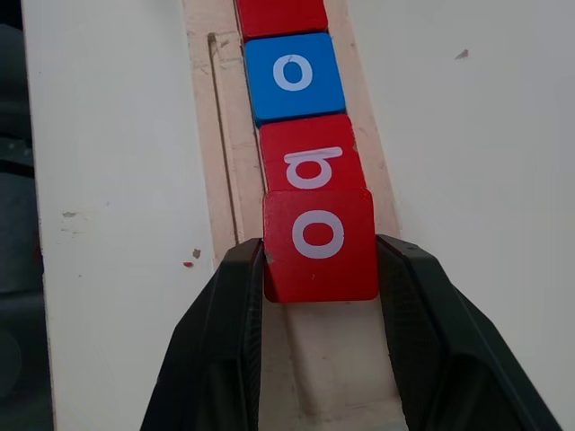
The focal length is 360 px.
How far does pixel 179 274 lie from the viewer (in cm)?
12.1

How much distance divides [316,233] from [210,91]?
68 mm

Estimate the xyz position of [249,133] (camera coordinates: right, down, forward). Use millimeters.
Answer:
(-12, -29, 125)

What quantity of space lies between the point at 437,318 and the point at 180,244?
87 mm

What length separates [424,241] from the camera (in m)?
0.13

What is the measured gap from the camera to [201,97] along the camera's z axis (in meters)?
0.13

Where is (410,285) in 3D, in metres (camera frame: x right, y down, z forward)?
(0.026, 0.014, 0.072)

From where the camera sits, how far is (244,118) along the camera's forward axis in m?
0.12

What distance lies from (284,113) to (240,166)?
23 mm

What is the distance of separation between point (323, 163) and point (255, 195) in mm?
25

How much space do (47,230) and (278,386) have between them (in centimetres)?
9.5

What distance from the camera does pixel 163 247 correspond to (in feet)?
0.40

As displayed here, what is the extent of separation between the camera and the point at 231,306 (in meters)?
0.07

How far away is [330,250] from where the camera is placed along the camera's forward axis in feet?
0.31

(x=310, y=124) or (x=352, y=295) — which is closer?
(x=352, y=295)

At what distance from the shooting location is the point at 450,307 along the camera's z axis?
6.5 cm

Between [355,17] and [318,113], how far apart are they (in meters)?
0.05

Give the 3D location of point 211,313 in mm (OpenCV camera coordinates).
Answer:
(-13, 18, 66)

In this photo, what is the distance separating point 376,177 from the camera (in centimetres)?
12.6

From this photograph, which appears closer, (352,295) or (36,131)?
(352,295)

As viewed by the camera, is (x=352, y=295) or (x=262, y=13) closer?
(x=352, y=295)
